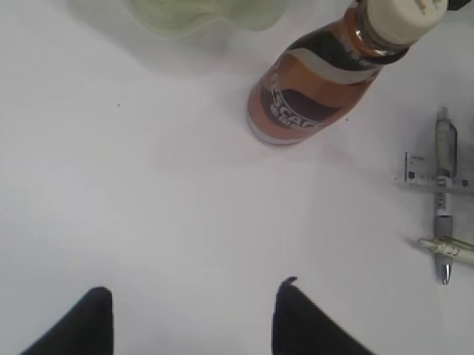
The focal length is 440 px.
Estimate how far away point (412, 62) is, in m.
0.38
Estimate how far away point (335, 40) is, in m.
0.23
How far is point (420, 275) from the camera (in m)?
0.36
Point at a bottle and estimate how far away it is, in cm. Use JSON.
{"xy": [321, 86], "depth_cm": 25.7}
